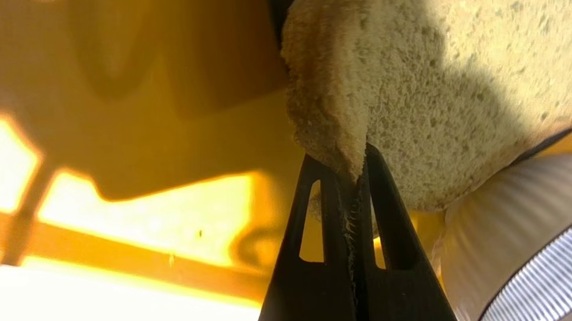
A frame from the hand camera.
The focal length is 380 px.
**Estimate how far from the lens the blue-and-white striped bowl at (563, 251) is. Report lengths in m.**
0.215 m

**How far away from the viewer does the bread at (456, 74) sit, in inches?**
5.3 in

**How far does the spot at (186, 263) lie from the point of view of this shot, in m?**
0.159 m

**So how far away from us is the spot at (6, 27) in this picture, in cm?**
9.2 cm

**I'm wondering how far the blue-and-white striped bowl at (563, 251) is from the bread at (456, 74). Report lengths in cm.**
15.7 cm

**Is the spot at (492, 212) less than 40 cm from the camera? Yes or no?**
Yes

